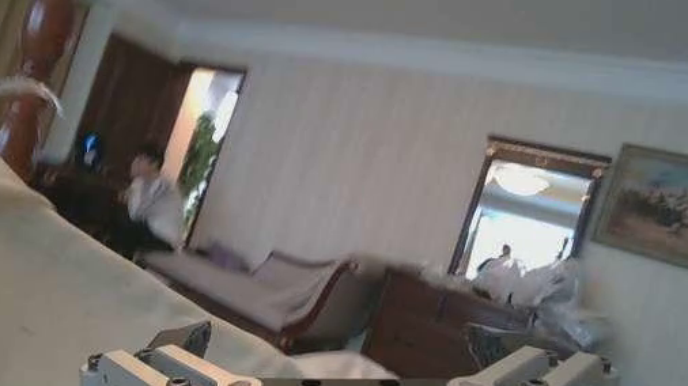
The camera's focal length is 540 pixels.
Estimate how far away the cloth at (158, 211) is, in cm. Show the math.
Real size ≈ 38.0 cm
Edges: (129, 211), (182, 211)
Apparent size = 182 - 129 = 53 px
Depth = focal length * real size / apparent size = 540 * 38.0 / 53 = 387.2 cm
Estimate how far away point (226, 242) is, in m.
4.631
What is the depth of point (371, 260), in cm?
320.6
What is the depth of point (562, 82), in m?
3.403
